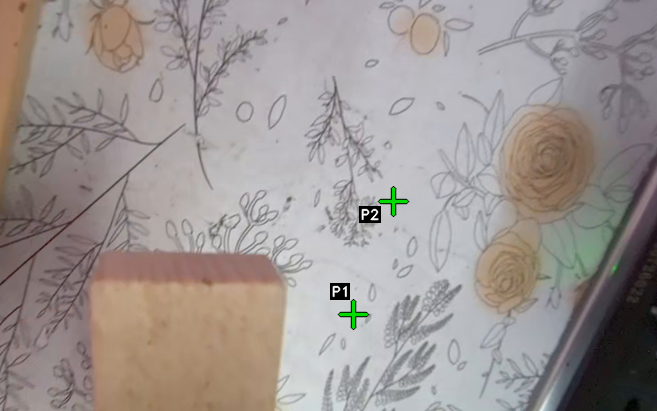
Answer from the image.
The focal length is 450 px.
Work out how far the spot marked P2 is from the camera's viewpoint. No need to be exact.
Close to 176 millimeters.
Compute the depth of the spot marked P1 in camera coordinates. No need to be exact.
It's 170 millimeters away.
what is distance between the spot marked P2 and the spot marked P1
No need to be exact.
About 40 millimeters apart.
